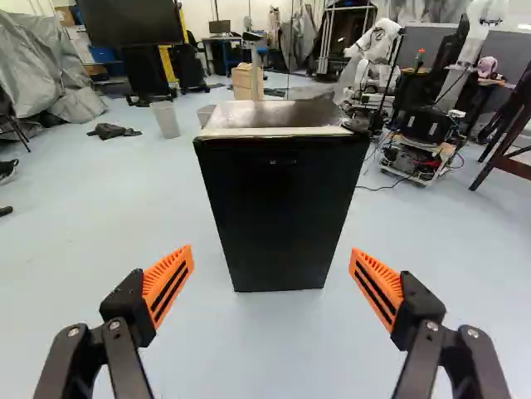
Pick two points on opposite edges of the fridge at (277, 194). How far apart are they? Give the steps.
Real size: about 45.9 cm
Edge pixels: (209, 198), (354, 190)
Apparent size = sqrt((354 - 209)^2 + (198 - 190)^2) = 145 px
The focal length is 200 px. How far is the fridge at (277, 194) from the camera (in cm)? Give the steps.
Distance = focal length * real size / apparent size = 200 * 45.9 / 145 = 63.3 cm
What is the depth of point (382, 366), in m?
0.768
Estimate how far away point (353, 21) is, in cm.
419.3
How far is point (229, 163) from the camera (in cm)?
54.9
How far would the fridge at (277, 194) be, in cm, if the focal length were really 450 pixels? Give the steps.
Distance = focal length * real size / apparent size = 450 * 45.9 / 145 = 142.4 cm
